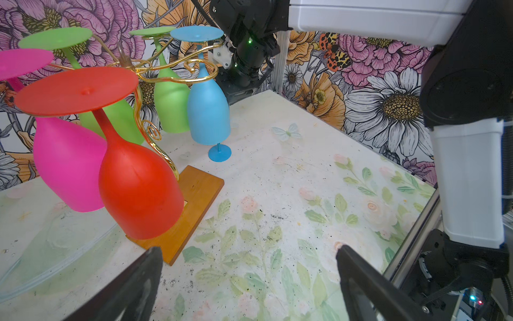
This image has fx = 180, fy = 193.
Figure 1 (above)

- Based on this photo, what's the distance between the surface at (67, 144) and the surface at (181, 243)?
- 25.6 cm
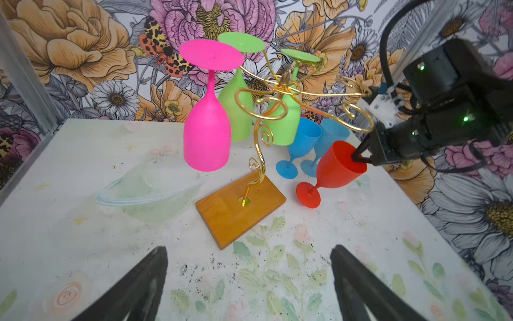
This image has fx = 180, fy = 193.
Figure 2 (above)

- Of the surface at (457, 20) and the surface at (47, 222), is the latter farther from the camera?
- no
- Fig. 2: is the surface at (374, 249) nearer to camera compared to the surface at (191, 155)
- no
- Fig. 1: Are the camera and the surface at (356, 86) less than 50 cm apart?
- no
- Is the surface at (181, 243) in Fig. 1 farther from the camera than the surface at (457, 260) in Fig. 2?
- no
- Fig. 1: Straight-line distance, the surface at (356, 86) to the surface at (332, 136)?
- 18.3 cm
